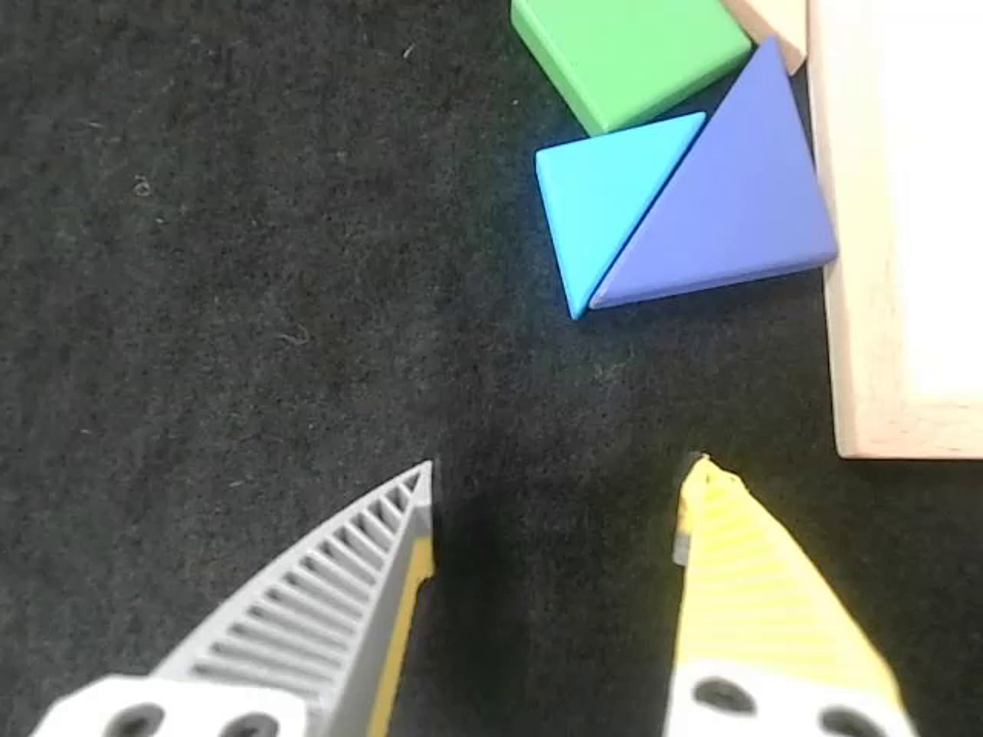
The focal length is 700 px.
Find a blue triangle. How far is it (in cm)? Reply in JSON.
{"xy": [608, 197], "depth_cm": 13.3}
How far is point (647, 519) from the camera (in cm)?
13.6
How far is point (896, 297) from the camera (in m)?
0.134
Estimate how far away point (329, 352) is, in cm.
14.3
